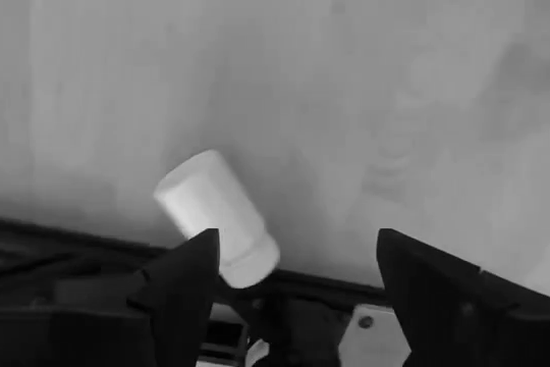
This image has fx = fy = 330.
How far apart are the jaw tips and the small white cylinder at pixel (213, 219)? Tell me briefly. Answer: Estimated at 76 mm.
